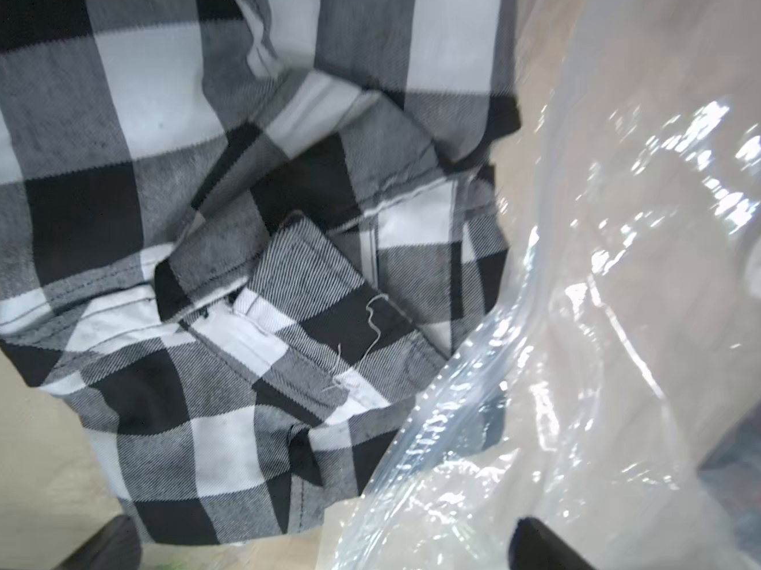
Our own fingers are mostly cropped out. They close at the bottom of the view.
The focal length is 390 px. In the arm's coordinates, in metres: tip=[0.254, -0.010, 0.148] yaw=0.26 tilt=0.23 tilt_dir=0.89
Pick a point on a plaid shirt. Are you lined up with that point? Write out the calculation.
Plaid shirt: pixel (226, 149)
Where the gripper would land: (299, 364)
Offset right in the image ≈ -0.025 m
Offset up in the image ≈ 0.088 m
Image right, in the arm's axes = (cos(yaw), sin(yaw)) = (cos(0.26), sin(0.26)) = (0.966, 0.257)
Image up, in the arm's axes = (-sin(yaw), cos(yaw)) = (-0.257, 0.966)
Move = offset right × image right + offset up × image up = -0.025 × (0.966, 0.257) + 0.088 × (-0.257, 0.966) = (-0.047, 0.079) m
Target = tip + move = (0.254, -0.010) + (-0.047, 0.079) = (0.207, 0.069) m
Length of the move = √((-0.047)² + 0.079²) = 0.092 m
Lined up (within 0.02 m)? 0.092 ≥ 0.02, so no
